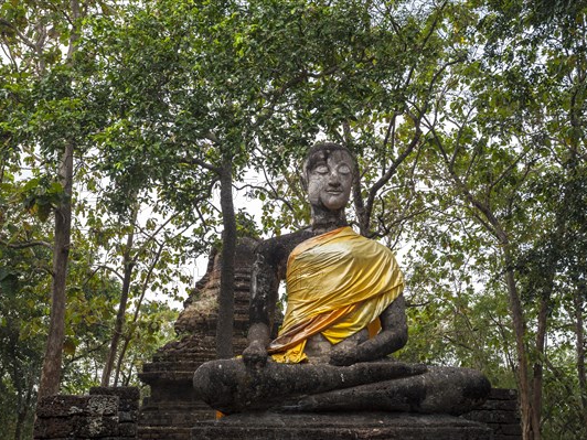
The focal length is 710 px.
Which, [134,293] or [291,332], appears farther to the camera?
[134,293]

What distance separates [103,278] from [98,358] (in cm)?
959

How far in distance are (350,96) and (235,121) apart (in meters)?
1.68

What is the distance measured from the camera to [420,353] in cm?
1555

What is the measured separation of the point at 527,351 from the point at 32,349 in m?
13.9

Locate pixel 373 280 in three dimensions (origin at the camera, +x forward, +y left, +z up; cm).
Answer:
(619, -69, -53)

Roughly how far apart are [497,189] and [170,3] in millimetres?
6826

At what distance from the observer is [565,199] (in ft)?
30.5

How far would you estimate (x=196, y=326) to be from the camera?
9930mm

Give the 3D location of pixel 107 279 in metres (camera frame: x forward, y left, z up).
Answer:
(14.54, 3.81, -1.22)

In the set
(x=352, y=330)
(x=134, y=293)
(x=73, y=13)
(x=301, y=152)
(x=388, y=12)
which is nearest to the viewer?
(x=352, y=330)

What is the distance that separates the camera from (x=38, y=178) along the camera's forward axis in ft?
31.7

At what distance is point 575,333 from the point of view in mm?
18340

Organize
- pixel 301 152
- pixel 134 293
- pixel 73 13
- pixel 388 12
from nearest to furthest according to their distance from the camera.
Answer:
pixel 301 152 → pixel 388 12 → pixel 73 13 → pixel 134 293

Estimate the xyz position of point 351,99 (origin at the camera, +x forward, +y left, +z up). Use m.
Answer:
(9.45, -0.77, 1.59)

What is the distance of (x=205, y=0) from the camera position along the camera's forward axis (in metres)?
9.69

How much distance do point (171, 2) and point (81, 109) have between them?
1.92 meters

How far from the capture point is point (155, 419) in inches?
341

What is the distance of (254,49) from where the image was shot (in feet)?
29.2

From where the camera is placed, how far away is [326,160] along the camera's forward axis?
6.67m

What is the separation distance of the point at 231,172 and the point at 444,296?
644cm

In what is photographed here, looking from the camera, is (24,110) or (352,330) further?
(24,110)

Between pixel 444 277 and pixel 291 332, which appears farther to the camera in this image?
pixel 444 277
